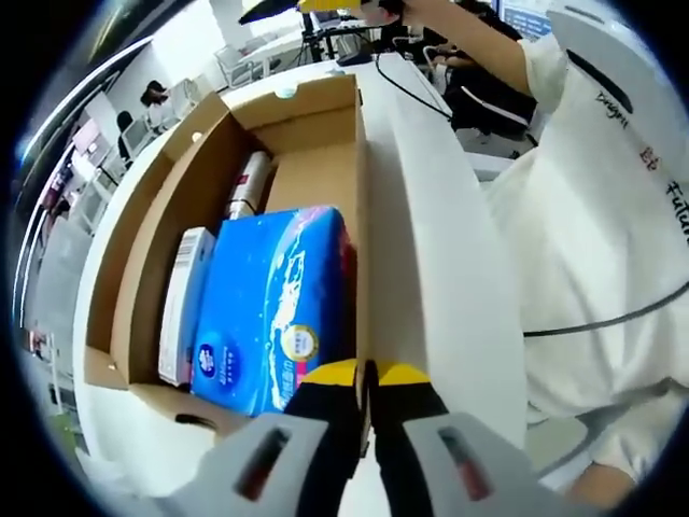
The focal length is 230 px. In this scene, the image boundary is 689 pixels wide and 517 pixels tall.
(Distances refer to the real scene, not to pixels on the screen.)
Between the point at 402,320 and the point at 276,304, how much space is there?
0.302 feet

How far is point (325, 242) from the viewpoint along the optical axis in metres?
0.14

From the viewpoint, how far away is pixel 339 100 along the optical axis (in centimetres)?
20.7

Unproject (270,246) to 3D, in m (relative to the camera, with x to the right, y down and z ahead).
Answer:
(-0.059, -0.010, 0.143)

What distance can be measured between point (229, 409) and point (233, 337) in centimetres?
5.0

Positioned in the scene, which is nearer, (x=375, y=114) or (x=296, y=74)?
(x=375, y=114)

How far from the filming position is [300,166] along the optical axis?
0.826ft

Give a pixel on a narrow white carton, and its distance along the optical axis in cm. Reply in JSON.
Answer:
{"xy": [184, 307], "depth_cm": 12.7}

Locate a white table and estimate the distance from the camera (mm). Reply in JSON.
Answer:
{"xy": [430, 249], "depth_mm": 187}

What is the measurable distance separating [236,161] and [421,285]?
0.811 ft

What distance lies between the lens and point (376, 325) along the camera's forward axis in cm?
16.6

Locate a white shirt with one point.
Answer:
(604, 215)

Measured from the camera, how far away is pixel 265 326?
119 millimetres

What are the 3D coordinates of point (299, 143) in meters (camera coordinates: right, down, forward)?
(-0.076, -0.151, 0.257)

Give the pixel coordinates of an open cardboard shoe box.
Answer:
(160,237)

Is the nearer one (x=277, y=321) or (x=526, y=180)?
(x=277, y=321)

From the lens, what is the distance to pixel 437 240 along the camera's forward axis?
0.620 feet

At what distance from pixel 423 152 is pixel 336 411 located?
10.46 inches

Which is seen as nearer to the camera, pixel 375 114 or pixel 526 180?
pixel 526 180

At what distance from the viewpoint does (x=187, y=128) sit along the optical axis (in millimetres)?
209

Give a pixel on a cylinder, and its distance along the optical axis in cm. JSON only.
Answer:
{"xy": [251, 183], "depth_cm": 22.1}

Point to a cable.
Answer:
(413, 96)

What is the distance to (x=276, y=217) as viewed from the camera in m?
0.15
